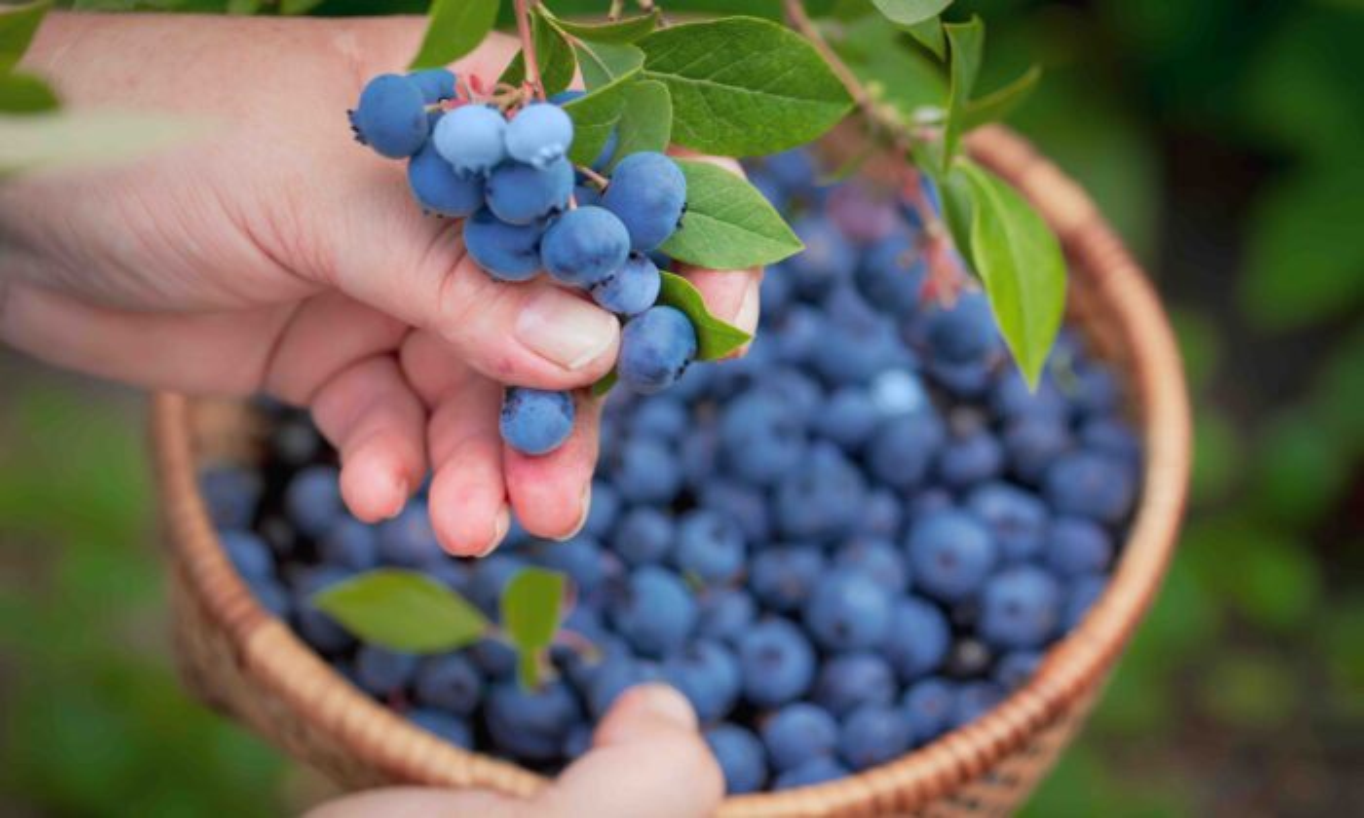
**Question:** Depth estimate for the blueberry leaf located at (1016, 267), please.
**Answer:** 37.0 centimeters or so.

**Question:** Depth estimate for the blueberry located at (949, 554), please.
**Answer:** 45.4 centimeters or so.

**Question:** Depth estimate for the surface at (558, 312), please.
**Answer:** 31.5 centimeters or so.

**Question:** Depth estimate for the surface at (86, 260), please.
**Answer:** 37.4 centimeters or so.

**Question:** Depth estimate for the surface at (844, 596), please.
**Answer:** 44.4 centimeters or so.

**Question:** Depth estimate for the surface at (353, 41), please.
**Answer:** 36.3 centimeters or so.

